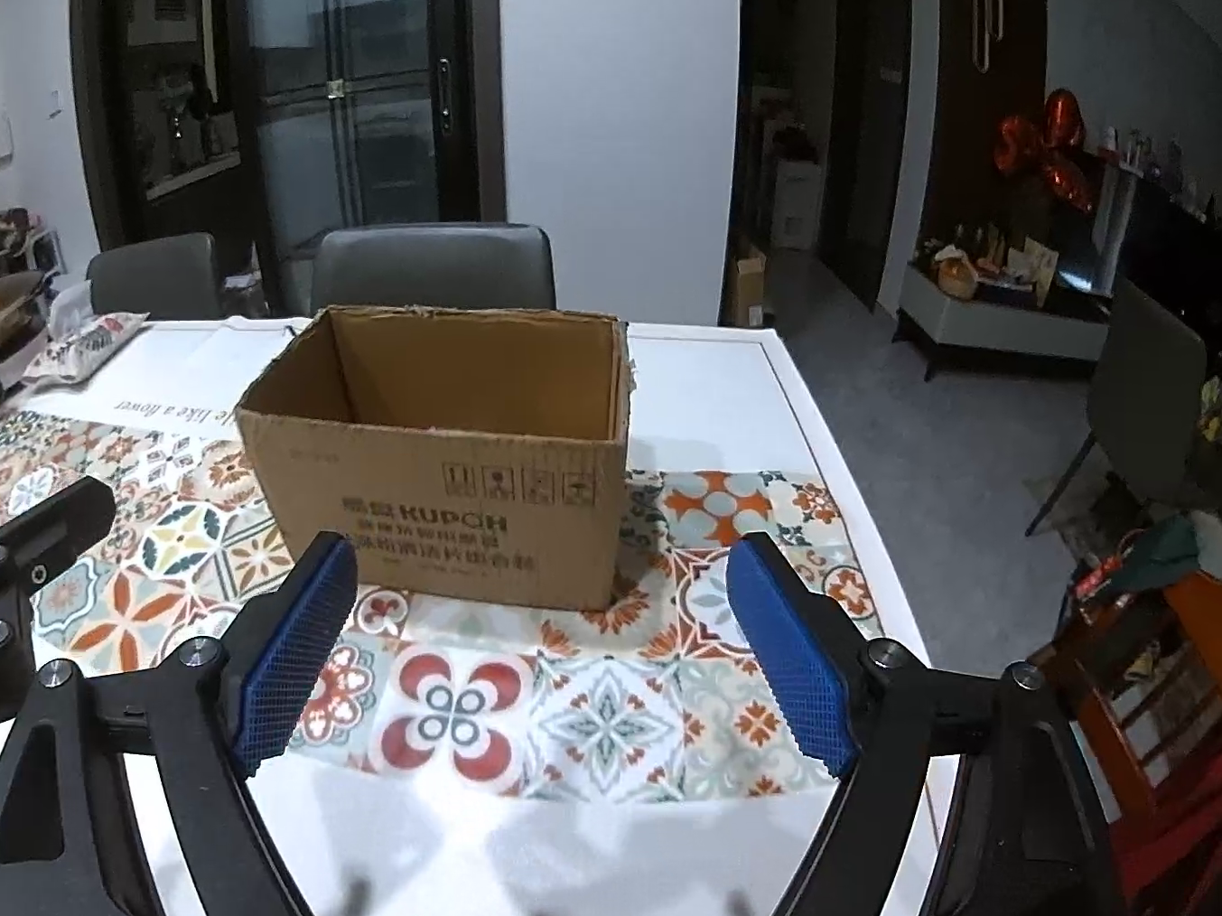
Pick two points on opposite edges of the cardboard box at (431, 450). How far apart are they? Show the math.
Real size ≈ 20.3 cm
Edges: (425, 591), (437, 310)
Size in pixels = √((437 − 425)² + (591 − 310)²) = 281 px
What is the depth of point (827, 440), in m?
0.50
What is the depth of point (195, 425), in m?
0.54
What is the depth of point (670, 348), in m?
0.67
